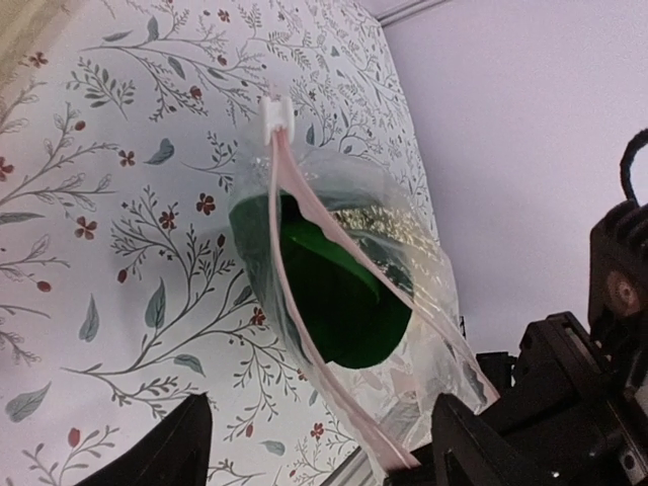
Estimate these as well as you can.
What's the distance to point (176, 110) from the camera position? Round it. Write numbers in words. Twenty-three centimetres
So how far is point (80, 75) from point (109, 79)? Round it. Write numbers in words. Two centimetres
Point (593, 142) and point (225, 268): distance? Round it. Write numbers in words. Seventy centimetres
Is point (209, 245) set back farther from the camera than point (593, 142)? No
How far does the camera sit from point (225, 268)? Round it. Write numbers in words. Twenty-five centimetres
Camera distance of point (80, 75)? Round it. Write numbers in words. Seventeen centimetres
